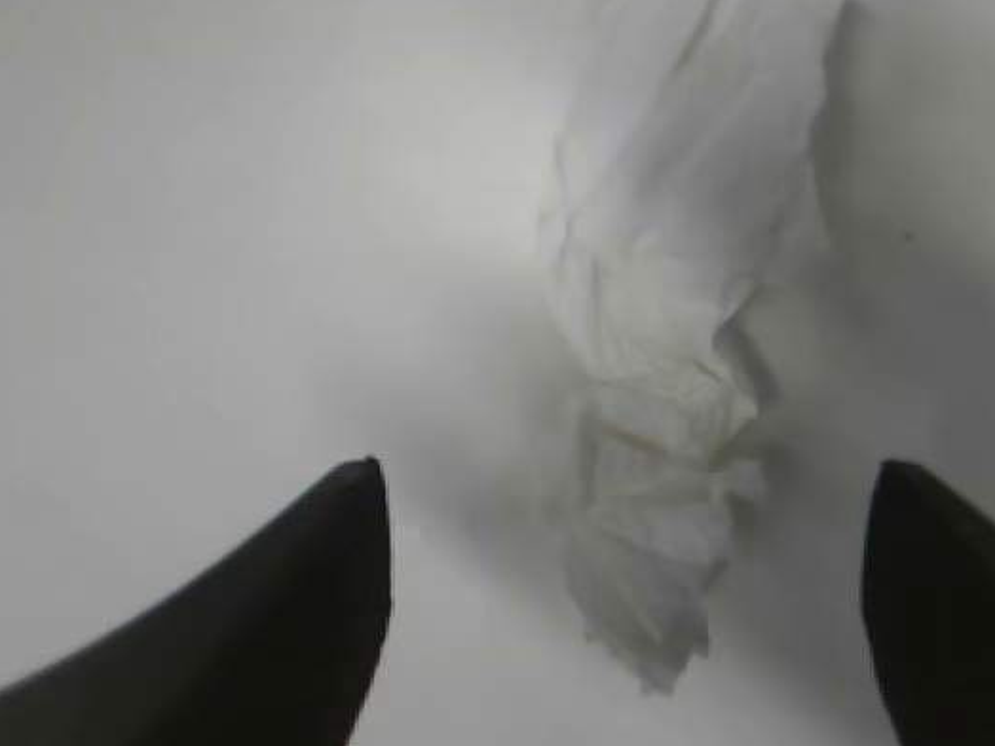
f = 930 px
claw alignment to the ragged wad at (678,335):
0.012 m right / 0.001 m up
